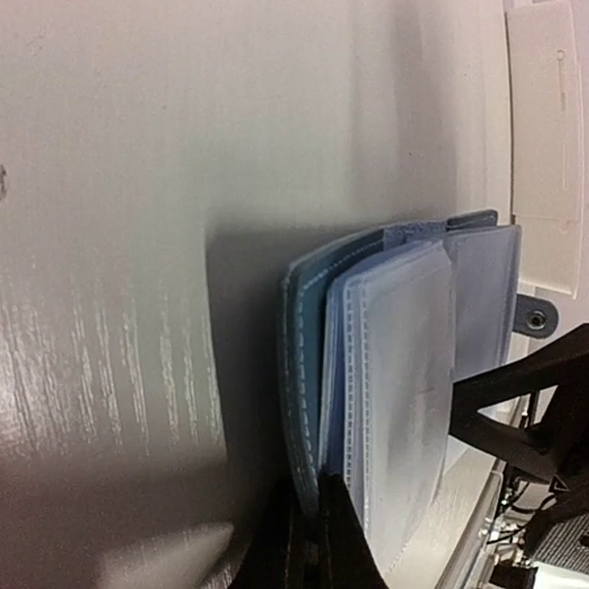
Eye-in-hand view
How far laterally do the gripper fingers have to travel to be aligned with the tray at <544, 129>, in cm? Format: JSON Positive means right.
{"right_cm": 20.1}
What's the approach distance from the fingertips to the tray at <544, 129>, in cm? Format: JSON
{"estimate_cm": 28.9}
